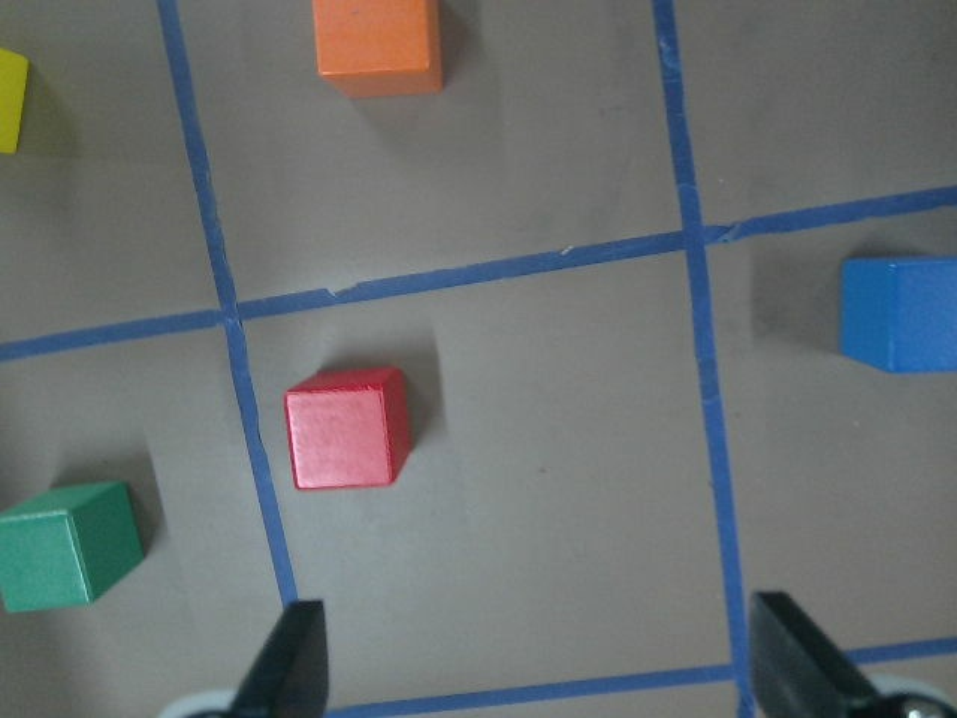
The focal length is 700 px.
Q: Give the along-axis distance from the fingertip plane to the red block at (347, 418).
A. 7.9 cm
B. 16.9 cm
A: B
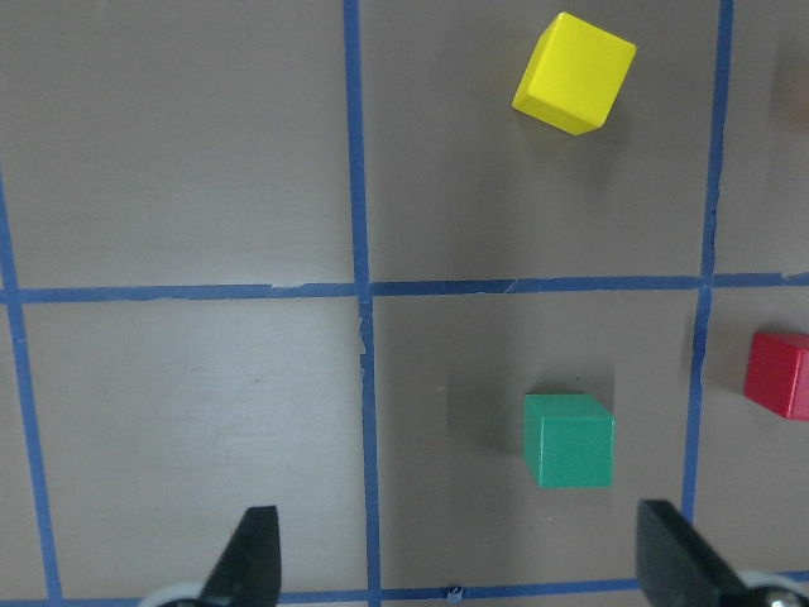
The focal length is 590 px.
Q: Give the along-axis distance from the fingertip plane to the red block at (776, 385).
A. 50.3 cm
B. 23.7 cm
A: B
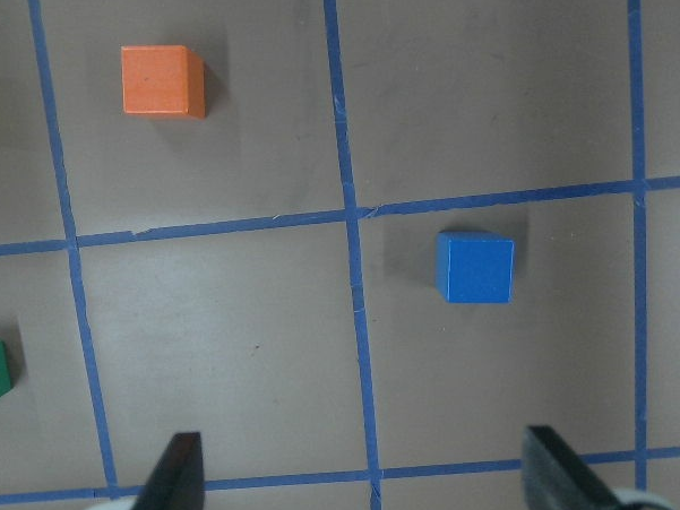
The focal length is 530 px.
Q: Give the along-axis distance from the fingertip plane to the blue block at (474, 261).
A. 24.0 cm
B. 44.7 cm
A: A
